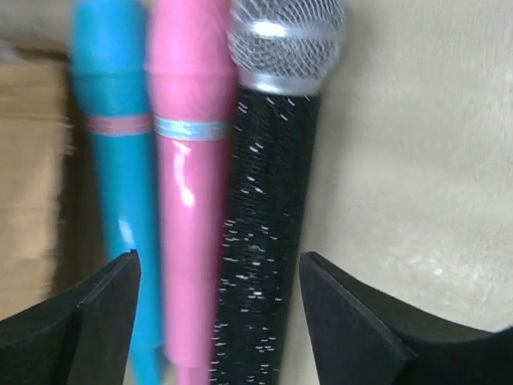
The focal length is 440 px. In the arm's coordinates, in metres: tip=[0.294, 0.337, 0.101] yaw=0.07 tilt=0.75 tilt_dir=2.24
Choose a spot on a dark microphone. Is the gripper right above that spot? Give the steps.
Dark microphone: at (288, 15)
Spot straight below the gripper: (278, 214)
Gap right in the picture ≈ 0.008 m
Gap up in the picture ≈ 0.084 m
Picture right, in the arm's axes = (cos(yaw), sin(yaw)) = (cos(0.07), sin(0.07)) = (0.998, 0.070)
Picture up, in the arm's axes = (-sin(yaw), cos(yaw)) = (-0.070, 0.998)
Move = gap right × picture right + gap up × picture up = 0.008 × (0.998, 0.070) + 0.084 × (-0.070, 0.998) = (0.002, 0.084) m
New position = tip + move = (0.294, 0.337) + (0.002, 0.084) = (0.296, 0.421) m
Distance to move = √(0.002² + 0.084²) = 0.084 m
Lined up (within 0.02 m)? 0.084 ≥ 0.02, so no
